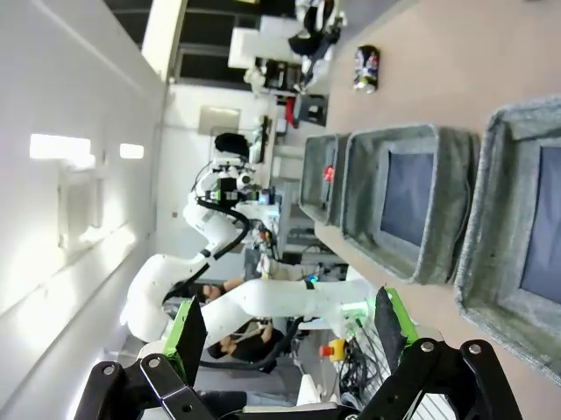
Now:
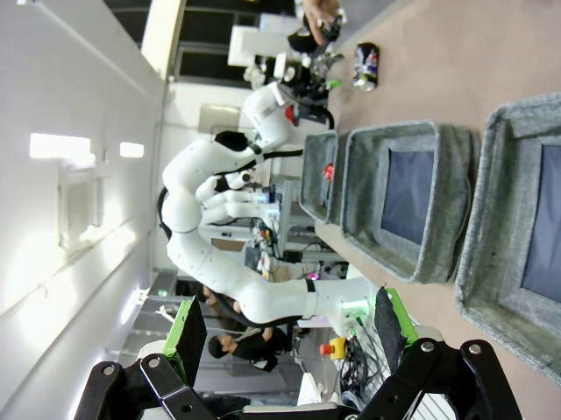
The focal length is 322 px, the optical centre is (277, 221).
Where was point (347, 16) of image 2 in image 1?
[347, 18]
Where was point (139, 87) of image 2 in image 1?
[140, 89]
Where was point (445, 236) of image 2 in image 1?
[445, 238]
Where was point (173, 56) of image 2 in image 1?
[174, 58]
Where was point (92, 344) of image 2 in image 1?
[91, 344]
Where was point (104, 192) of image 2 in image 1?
[104, 193]
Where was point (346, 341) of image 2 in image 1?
[346, 343]
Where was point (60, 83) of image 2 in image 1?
[60, 84]
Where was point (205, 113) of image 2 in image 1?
[205, 115]
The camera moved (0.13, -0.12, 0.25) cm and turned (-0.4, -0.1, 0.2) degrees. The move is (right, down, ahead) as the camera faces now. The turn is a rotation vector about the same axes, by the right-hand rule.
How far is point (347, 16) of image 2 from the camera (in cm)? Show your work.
Match in image 1: (347, 18)
Lens distortion: too large to triangulate
Depth by eye ≈ 138.8 cm
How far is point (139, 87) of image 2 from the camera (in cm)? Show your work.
Match in image 1: (140, 89)
Lens distortion: too large to triangulate
Depth by eye ≈ 402.2 cm
